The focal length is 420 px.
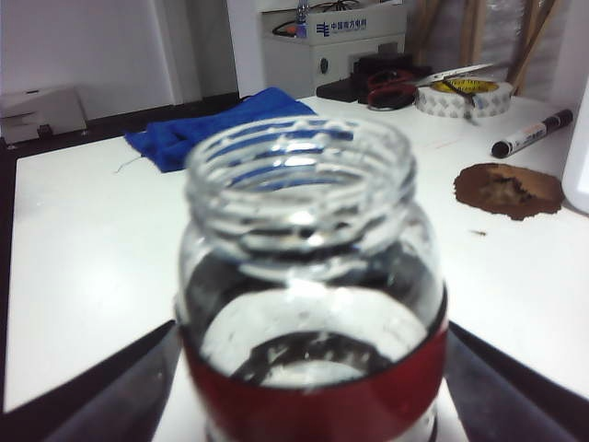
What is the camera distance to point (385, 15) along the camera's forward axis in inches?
76.43

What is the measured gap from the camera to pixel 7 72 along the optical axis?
106.15 inches

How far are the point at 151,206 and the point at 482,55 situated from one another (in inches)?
83.82

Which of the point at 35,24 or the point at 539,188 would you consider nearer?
the point at 539,188

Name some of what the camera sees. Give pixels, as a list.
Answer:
- bottle (312, 305)

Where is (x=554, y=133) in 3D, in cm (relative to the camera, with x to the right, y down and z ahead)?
(27.4, -9.4, 45.2)

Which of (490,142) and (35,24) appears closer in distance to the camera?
(490,142)

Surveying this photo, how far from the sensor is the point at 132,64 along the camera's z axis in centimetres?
310.6

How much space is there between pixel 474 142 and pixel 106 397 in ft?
1.452

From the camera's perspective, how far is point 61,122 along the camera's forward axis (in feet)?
9.466

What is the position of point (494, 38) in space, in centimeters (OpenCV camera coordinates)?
(95.0, -88.8, 205.2)

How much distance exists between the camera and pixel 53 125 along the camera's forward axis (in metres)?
2.864

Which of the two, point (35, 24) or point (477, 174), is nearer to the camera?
point (477, 174)

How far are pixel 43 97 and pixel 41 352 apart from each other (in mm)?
3102

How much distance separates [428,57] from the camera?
2.176m

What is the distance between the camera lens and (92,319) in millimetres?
244

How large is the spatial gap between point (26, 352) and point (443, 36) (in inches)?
88.31

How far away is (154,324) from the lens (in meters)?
0.235
